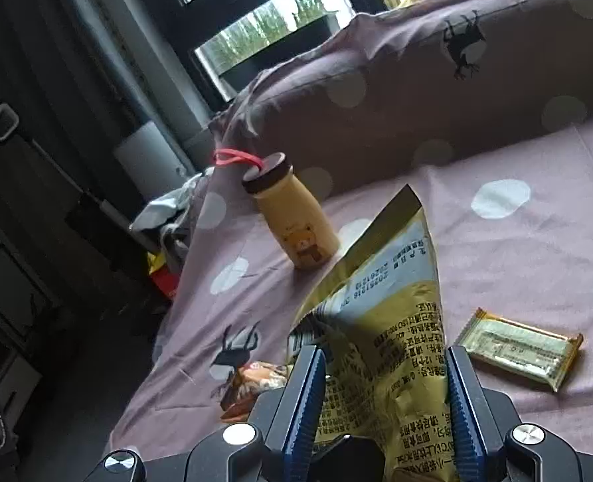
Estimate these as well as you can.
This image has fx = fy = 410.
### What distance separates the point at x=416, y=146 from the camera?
22.8 inches.

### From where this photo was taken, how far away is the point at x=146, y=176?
46.8 inches.

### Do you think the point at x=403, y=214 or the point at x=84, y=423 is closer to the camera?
The point at x=403, y=214.

